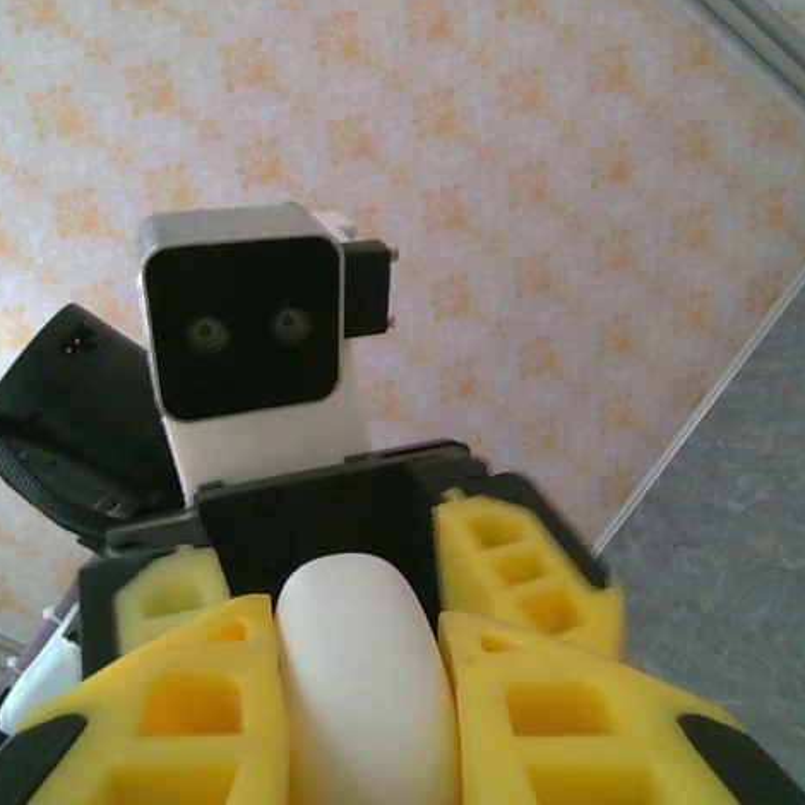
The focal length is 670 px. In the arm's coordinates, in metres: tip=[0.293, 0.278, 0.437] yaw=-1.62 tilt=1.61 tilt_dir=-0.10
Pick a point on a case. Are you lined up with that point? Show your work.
Case: at (351, 703)
Spot straight below the gripper: (381, 640)
Error right in the picture: about 0.009 m (as if seen from straight overhead; perspective puts the point's pixel left of the landing spot)
Error up in the picture: about -0.023 m
Picture right, in the arm's axes = (cos(yaw), sin(yaw)) = (cos(-1.62), sin(-1.62)) = (-0.049, -0.999)
Picture up, in the arm's axes = (-sin(yaw), cos(yaw)) = (0.999, -0.049)
Move = error right * picture right + error up * picture up = 0.009 * (-0.049, -0.999) + (-0.023) * (0.999, -0.049) = (-0.023, -0.008) m
New position = tip + move = (0.293, 0.278) + (-0.023, -0.008) = (0.270, 0.270) m
Length of the move = sqrt((-0.023)^2 + (-0.008)^2) = 0.024 m
Lined up (within 0.02 m)? 0.024 >= 0.02, so no
